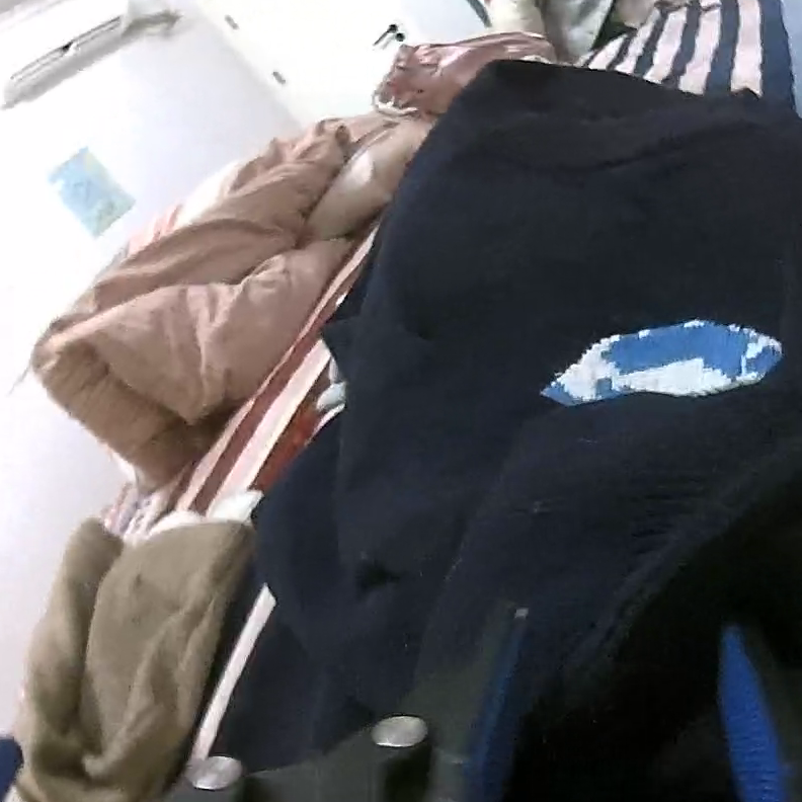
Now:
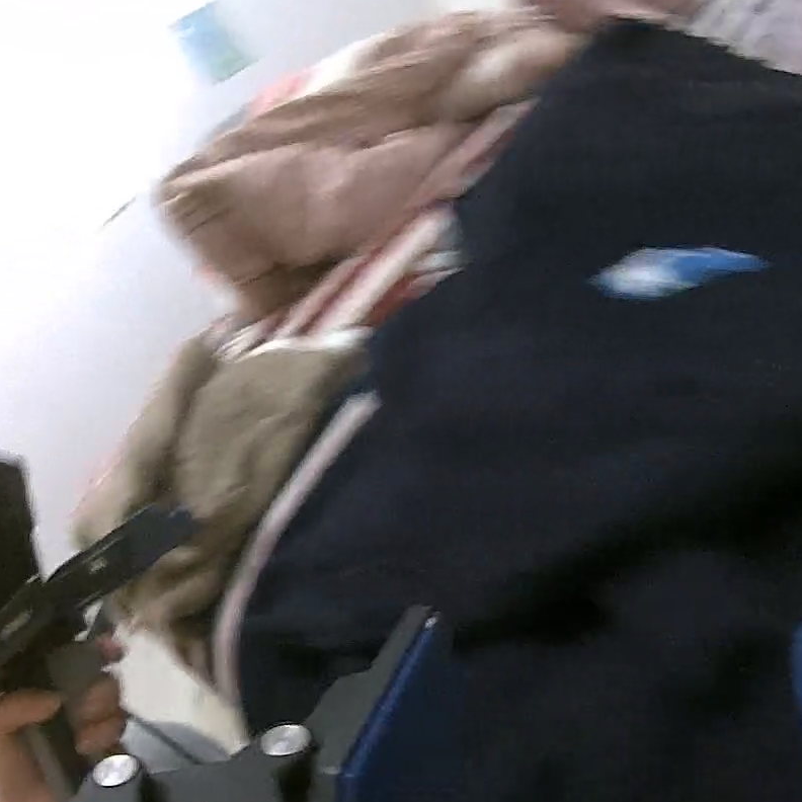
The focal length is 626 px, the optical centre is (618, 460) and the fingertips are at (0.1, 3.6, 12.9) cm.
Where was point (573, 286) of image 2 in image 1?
[507, 402]
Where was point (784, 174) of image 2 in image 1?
[742, 207]
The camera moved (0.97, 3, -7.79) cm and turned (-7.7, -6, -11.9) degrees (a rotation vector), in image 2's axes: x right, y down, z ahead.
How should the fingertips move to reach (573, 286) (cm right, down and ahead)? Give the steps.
In image 1: (507, 402)
Lens distortion: too large to triangulate
Depth ≈ 34.1 cm
Right of the camera ≈ -2.5 cm
Down from the camera ≈ -9.8 cm
From the fingertips = (right, down, depth) - fingertips = (-2.5, -9.8, 34.1) - (0.1, 3.6, 12.9) = (-2.6, -13.4, 21.2) cm
Between the fingers? no
